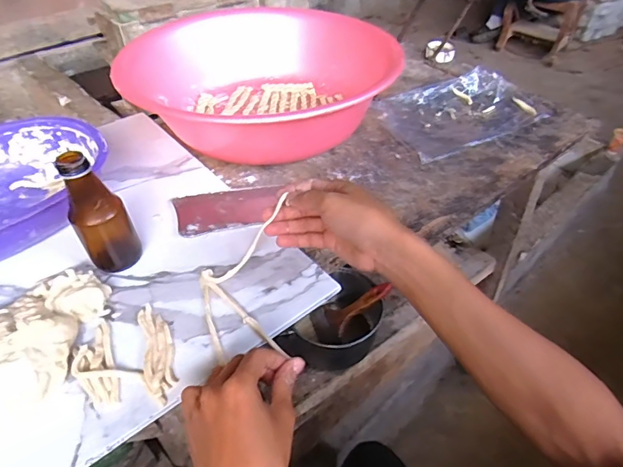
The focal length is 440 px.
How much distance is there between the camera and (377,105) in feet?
2.48

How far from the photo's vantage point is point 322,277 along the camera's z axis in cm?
48.7

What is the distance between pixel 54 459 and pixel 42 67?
53.74 inches

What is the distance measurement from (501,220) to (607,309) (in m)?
0.95

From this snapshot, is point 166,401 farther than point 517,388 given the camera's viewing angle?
Yes

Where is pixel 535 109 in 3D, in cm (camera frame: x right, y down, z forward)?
(39.8, -22.0, 76.1)

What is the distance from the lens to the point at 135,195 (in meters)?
0.60

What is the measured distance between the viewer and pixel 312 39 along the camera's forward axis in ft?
2.60

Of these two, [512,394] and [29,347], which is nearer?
[512,394]

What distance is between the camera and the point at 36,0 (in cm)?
148.9

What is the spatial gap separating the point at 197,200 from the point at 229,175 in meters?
0.08

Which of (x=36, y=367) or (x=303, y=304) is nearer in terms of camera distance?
(x=36, y=367)

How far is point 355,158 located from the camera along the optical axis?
0.67 metres

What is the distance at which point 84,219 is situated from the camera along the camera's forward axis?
456mm

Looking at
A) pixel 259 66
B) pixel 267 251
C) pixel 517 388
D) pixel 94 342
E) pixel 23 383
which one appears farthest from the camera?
pixel 259 66

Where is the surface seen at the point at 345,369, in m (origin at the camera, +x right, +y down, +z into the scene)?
(0.064, 0.245, 0.799)

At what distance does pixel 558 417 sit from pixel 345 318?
480 mm

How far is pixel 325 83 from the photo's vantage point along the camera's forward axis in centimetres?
82.8

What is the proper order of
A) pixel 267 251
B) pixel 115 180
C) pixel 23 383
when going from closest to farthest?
pixel 23 383 → pixel 267 251 → pixel 115 180

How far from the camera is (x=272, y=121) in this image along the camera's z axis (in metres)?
0.60

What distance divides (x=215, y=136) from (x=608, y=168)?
71.15 inches

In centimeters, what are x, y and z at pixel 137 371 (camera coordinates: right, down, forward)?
(-15.4, 12.3, 40.9)

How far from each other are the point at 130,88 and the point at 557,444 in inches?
24.73
